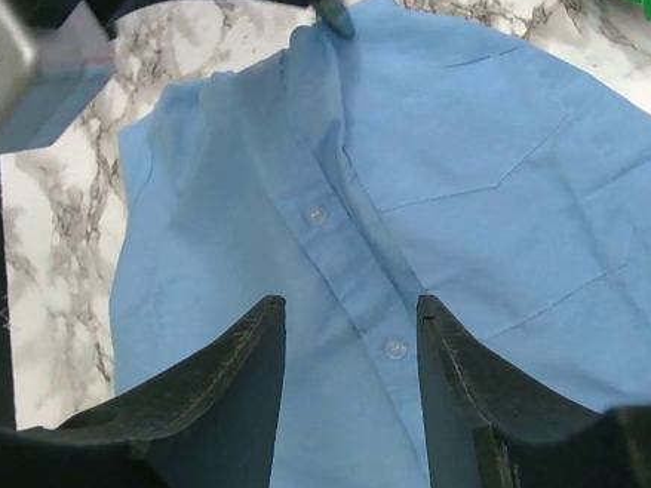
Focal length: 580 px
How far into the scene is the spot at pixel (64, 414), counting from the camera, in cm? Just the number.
41.3
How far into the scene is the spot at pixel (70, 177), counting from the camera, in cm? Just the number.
49.1
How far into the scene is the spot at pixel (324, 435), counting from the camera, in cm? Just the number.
32.9
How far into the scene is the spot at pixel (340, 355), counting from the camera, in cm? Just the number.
32.3
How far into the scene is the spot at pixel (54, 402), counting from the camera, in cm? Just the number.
41.8
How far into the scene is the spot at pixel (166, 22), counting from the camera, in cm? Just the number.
53.2
